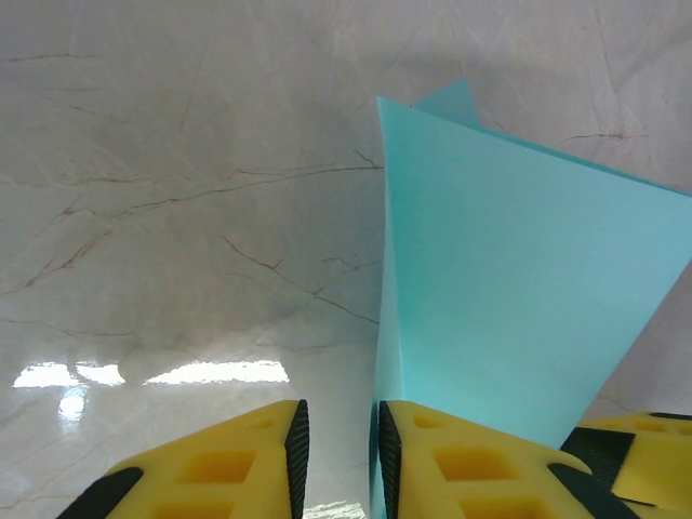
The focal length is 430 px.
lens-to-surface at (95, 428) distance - 10.9cm
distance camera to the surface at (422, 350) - 14.0cm
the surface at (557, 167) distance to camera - 14.2cm
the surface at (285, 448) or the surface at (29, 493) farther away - the surface at (29, 493)
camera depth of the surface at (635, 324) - 17.9cm
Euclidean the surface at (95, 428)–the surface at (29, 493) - 2.2cm
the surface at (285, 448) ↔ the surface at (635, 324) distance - 17.4cm
